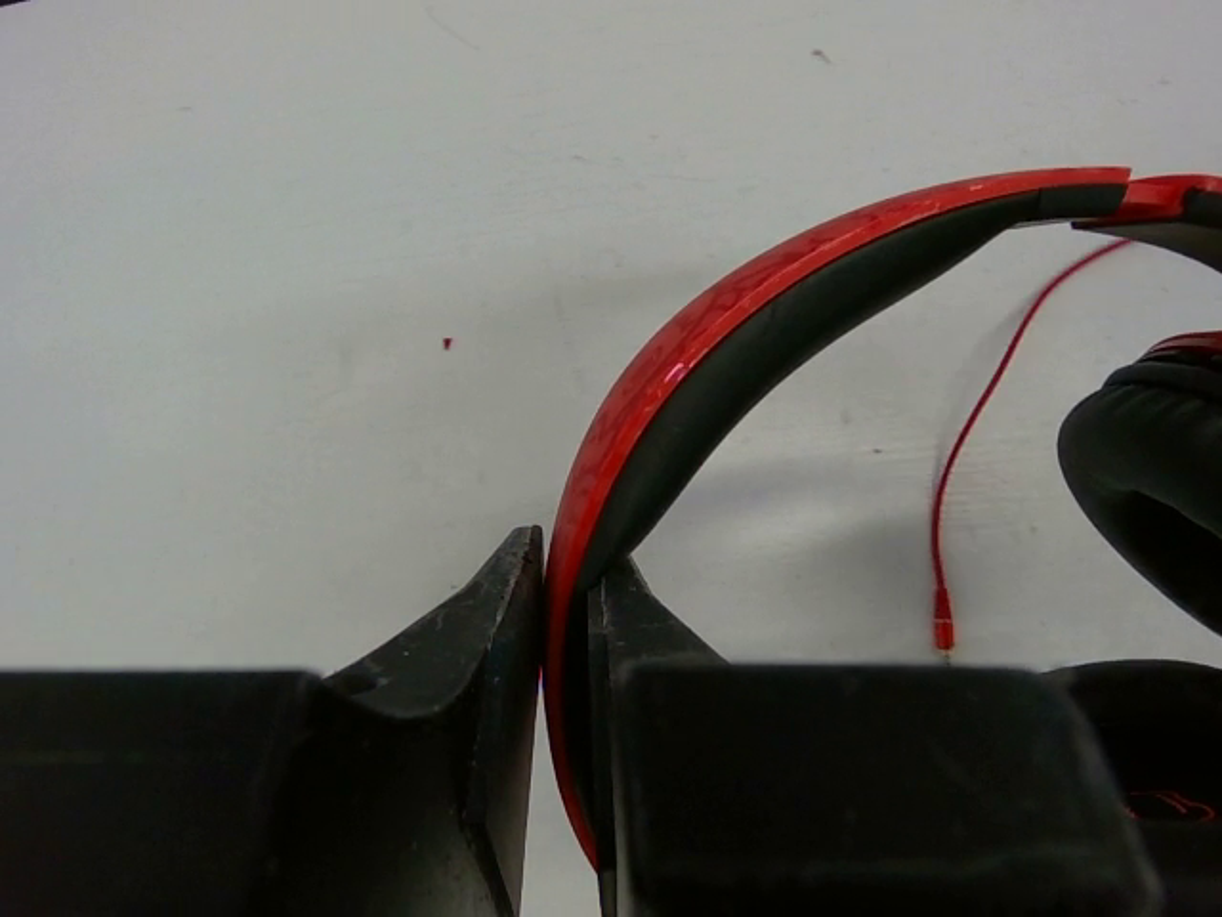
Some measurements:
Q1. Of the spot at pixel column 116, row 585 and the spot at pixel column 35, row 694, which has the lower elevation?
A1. The spot at pixel column 116, row 585.

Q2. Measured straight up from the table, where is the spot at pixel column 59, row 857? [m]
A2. 0.305 metres.

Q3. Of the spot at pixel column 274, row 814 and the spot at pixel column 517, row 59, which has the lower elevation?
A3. The spot at pixel column 517, row 59.

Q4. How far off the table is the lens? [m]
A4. 0.337 metres.

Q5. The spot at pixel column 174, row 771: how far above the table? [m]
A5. 0.304 metres.

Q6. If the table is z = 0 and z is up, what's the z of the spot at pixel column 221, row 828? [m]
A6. 0.304 metres.

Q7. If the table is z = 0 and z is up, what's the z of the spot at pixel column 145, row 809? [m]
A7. 0.304 metres.

